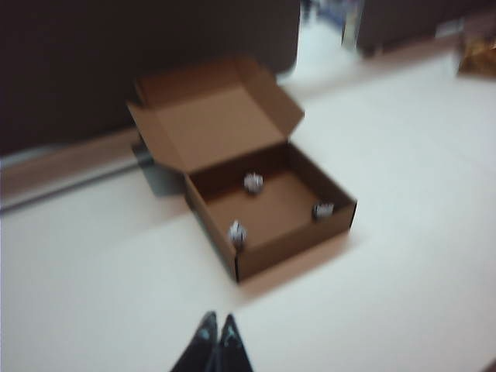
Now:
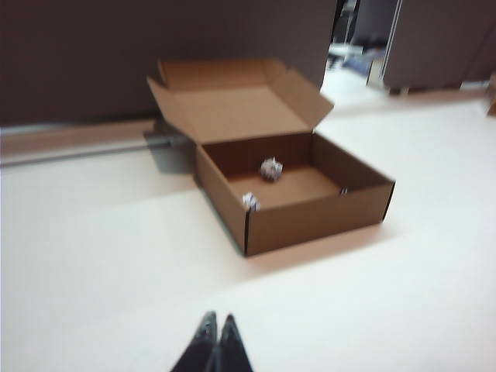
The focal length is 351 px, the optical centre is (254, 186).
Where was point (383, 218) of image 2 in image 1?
[350, 226]
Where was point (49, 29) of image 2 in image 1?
[23, 68]
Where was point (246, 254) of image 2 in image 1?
[238, 282]
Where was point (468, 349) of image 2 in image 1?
[408, 348]
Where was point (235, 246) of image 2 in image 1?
[229, 271]
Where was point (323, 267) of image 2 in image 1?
[301, 285]
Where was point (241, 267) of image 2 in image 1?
[236, 295]
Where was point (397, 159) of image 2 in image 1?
[367, 148]
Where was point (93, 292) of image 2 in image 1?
[124, 333]
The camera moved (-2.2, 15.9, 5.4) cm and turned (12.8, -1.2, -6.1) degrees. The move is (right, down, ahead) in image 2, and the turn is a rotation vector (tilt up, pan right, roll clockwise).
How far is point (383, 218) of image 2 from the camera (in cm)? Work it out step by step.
Same point in image 1: (350, 226)
Lens distortion: small
Without the rotation = (350, 226) rotated by (-12.8, 1.2, 6.1) degrees = (354, 321)
Disparity in y = 321 - 218 = 103 px
Pixels from centre = 321 - 186 = 135 px
Depth = (focal length * move down - pixels from centre * move ahead) / disparity = (351 * 15.9 - 135 * 5.4) / 103 = (5580.9 - 729) / 103 = 4851.9 / 103 = 47.1 cm
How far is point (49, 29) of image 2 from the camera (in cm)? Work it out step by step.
Same point in image 1: (23, 68)
Lens distortion: small
Without the rotation = (23, 68) rotated by (-12.8, 1.2, 6.1) degrees = (54, 130)
Disparity in y = 130 - 29 = 101 px
Pixels from centre = 130 - 186 = -56 px
Depth = (focal length * move down - pixels from centre * move ahead) / disparity = (351 * 15.9 - (-56) * 5.4) / 101 = (5580.9 - (-302.4)) / 101 = 5883.3 / 101 = 58.3 cm
